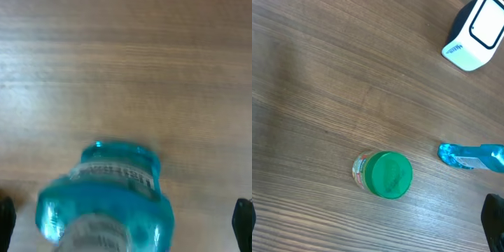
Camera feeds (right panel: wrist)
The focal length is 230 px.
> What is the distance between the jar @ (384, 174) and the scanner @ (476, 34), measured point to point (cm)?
Approximately 32.4 centimetres.
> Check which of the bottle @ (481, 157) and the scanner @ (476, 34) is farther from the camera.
The scanner is deeper.
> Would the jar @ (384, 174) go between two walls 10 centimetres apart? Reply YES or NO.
YES
